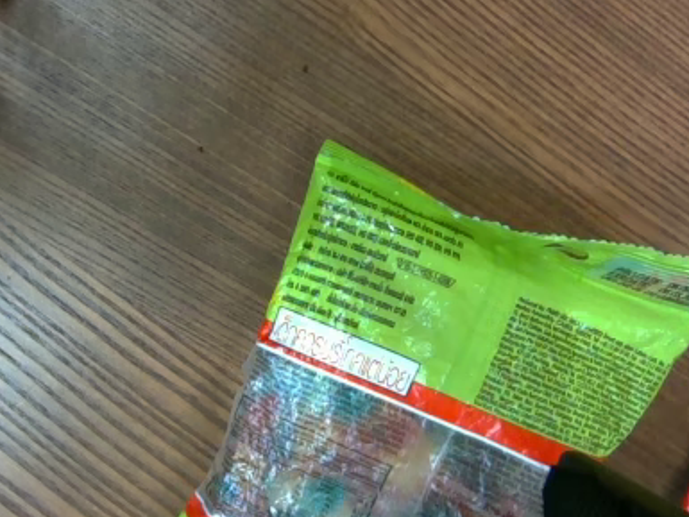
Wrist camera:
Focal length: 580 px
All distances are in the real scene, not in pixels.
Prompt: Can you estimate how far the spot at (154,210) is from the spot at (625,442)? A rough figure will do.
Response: 20cm

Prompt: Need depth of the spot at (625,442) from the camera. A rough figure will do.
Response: 23cm

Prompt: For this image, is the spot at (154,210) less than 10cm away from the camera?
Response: nope

